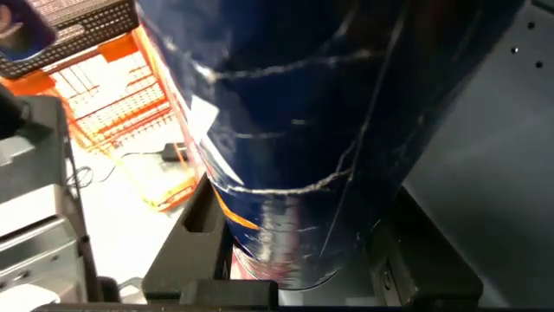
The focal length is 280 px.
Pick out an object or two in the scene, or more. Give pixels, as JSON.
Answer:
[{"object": "can", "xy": [294, 130]}, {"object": "orange cart", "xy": [121, 113]}]

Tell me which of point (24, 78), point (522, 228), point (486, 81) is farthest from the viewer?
point (24, 78)

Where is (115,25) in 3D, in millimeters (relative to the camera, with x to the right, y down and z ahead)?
(-328, -261, 589)

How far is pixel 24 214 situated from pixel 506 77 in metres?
0.560

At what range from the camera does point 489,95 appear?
0.891ft

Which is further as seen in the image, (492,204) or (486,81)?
(486,81)

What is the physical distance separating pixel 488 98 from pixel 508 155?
6.2 centimetres

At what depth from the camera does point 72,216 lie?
14.52 inches

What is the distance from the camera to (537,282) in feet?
0.612

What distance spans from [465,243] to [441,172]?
5.8 centimetres

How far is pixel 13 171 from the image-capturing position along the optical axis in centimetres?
40.1

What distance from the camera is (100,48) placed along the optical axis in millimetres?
611

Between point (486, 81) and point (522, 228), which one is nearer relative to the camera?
point (522, 228)

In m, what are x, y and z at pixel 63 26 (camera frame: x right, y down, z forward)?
(-0.399, -0.238, 0.542)

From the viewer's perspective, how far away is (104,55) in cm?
62.0

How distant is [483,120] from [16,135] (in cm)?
58.7

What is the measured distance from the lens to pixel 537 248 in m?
0.198

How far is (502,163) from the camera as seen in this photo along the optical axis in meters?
0.235
